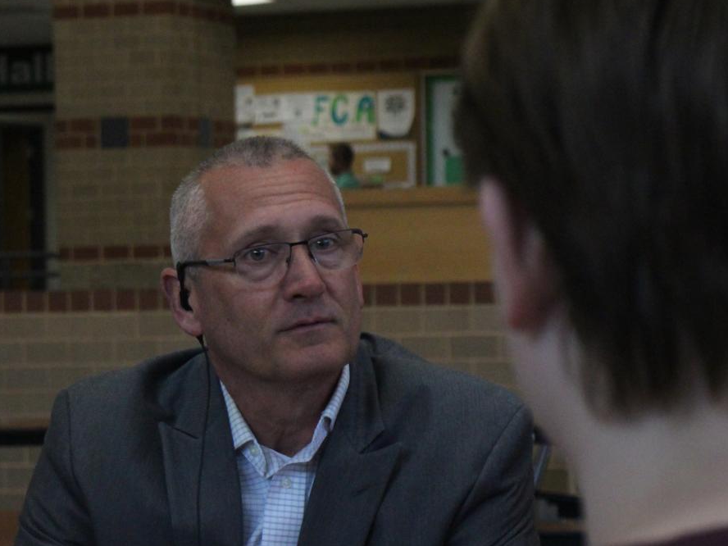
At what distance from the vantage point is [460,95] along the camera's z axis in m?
0.89

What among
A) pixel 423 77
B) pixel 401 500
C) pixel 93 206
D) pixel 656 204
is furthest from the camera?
pixel 423 77

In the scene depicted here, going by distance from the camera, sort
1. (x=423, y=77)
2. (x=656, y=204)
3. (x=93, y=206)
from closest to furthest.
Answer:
(x=656, y=204), (x=93, y=206), (x=423, y=77)

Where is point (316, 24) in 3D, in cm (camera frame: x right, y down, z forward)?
(-44, -226, 1566)

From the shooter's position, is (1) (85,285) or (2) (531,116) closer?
(2) (531,116)

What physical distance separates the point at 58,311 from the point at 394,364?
559cm

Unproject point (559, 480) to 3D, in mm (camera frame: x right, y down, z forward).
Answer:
(815, 863, 7260)

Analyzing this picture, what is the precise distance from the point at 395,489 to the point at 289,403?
21 cm

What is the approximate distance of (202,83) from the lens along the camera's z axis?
1162 centimetres

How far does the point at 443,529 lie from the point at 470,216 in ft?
24.4

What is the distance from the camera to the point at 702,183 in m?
0.77

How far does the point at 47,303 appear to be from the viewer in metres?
7.97

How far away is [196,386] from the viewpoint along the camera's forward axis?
2544 mm

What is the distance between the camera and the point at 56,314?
797 centimetres

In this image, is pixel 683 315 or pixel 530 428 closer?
pixel 683 315

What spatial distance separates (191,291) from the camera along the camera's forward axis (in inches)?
103

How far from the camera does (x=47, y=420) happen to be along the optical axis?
704 cm

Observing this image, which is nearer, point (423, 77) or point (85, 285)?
point (85, 285)

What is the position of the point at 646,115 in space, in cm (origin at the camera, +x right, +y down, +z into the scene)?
(13, -7, 77)

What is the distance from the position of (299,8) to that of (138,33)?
3994 mm

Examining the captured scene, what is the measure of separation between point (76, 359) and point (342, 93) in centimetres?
803

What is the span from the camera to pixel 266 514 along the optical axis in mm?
2411

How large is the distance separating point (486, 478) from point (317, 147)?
13.4m
